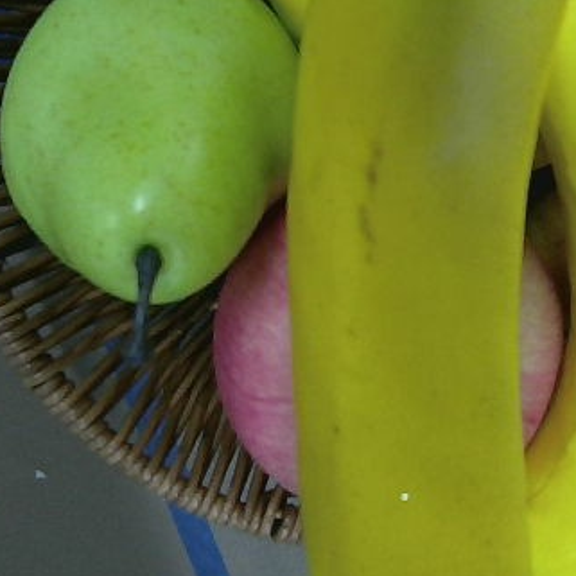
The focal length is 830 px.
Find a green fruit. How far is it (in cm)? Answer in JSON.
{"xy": [146, 104], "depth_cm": 15.6}
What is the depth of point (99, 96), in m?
0.159
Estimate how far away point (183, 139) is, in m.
0.154
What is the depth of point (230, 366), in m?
0.185
